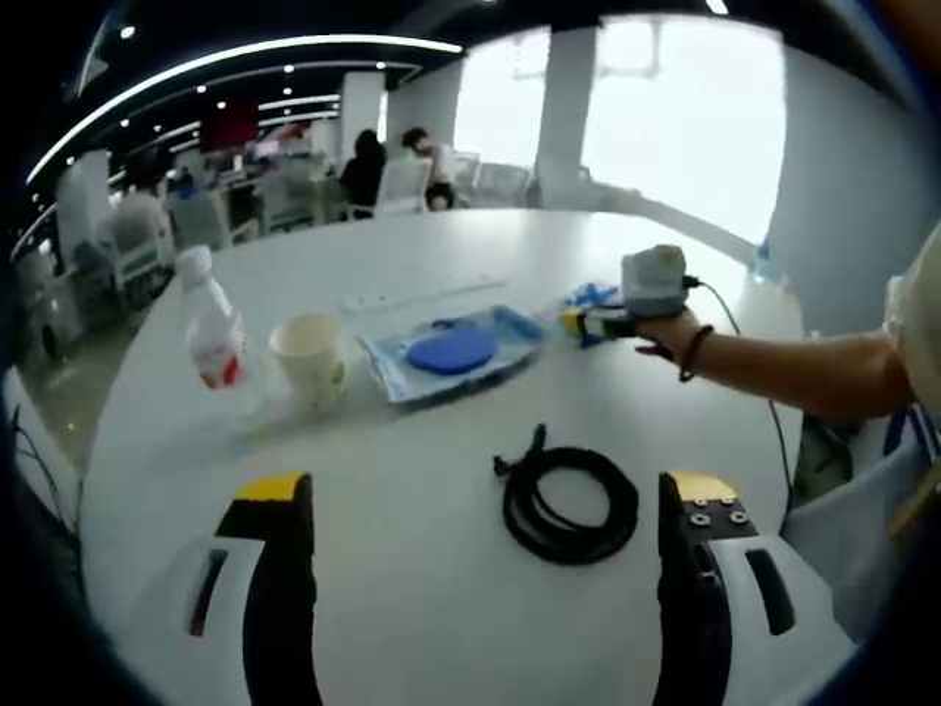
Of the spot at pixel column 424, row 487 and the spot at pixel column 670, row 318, the spot at pixel column 670, row 318 is higher.
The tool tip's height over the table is 0.111 m.
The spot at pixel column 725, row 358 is 0.102 m above the table.
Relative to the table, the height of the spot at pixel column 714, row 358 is 0.096 m.
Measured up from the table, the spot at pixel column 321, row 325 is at 0.072 m.
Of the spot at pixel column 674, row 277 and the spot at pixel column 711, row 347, the spot at pixel column 711, row 347 is lower.
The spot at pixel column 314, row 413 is 0.000 m above the table.
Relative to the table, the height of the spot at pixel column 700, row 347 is 0.096 m.
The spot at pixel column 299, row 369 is 0.063 m above the table.
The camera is 0.223 m above the table.
